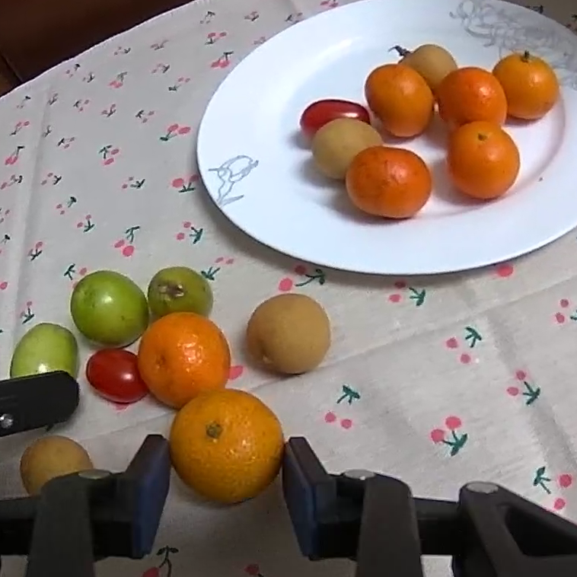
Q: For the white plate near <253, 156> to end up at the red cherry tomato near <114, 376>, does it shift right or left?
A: Left.
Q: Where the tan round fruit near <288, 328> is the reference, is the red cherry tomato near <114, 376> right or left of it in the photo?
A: Left.
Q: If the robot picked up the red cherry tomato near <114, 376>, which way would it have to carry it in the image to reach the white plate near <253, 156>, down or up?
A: Up.
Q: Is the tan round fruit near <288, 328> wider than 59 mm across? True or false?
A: False.
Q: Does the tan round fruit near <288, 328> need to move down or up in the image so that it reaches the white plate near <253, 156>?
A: Up.
